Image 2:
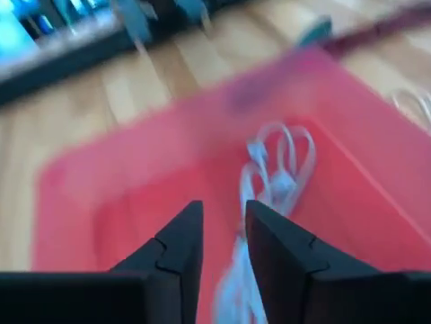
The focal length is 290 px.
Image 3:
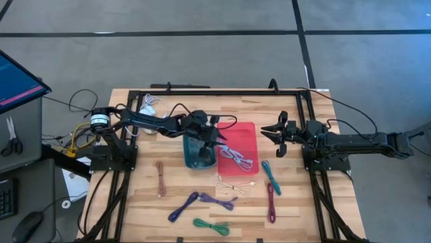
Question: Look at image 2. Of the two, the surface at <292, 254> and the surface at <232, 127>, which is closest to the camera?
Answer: the surface at <292, 254>

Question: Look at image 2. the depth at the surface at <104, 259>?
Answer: 0.245 m

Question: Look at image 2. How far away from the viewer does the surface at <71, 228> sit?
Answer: 0.244 m

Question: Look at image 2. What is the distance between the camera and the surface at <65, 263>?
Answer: 0.219 m

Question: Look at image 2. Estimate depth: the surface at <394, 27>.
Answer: 0.346 m

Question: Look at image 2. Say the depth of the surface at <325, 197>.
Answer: 0.237 m

